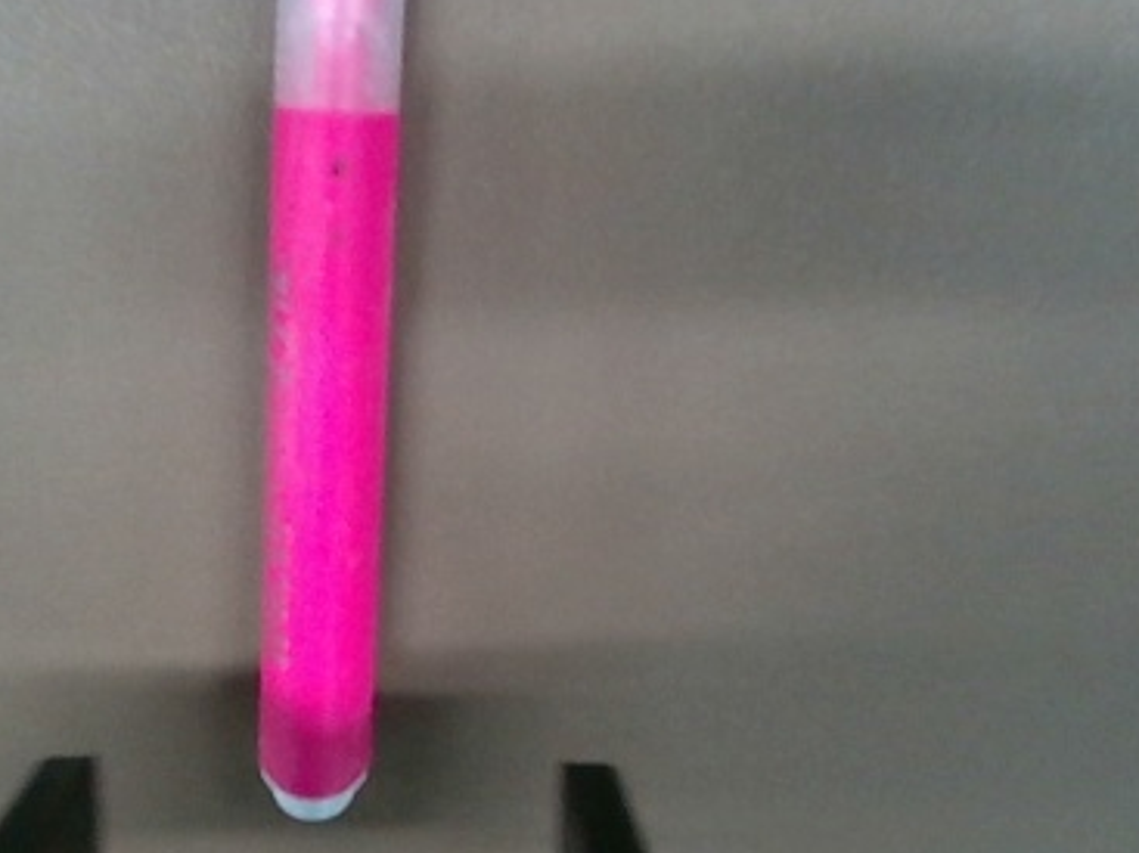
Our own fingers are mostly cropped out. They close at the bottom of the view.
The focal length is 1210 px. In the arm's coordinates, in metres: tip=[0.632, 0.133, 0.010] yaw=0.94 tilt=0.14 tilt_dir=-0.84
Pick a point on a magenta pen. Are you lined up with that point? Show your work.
Magenta pen: at (330, 317)
Going straight down, the gripper lands at: (340, 809)
Error right in the picture ≈ 0.001 m
Error up in the picture ≈ 0.070 m
Picture right, in the arm's axes = (cos(yaw), sin(yaw)) = (cos(0.94), sin(0.94)) = (0.590, 0.808)
Picture up, in the arm's axes = (-sin(yaw), cos(yaw)) = (-0.808, 0.590)
Move = error right × picture right + error up × picture up = 0.001 × (0.590, 0.808) + 0.070 × (-0.808, 0.590) = (-0.056, 0.042) m
Target = tip + move = (0.632, 0.133) + (-0.056, 0.042) = (0.576, 0.175) m
Length of the move = √((-0.056)² + 0.042²) = 0.070 m
Lined up (within 0.02 m)? 0.070 ≥ 0.02, so no
